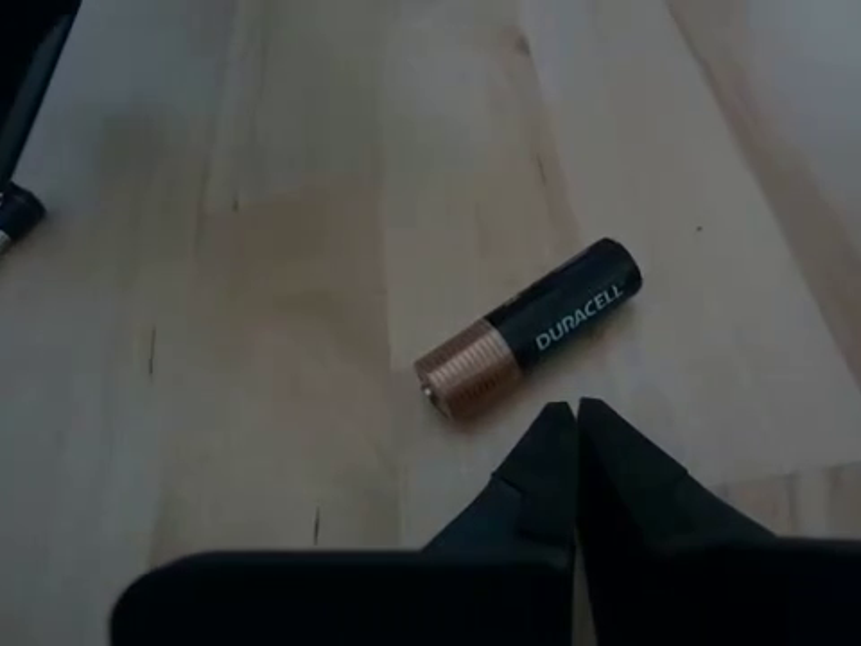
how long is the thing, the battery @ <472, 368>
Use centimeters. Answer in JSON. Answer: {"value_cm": 4.8}
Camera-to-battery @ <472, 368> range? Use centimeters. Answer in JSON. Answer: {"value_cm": 10.9}
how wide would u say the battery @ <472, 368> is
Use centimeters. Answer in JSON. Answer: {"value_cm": 1.3}
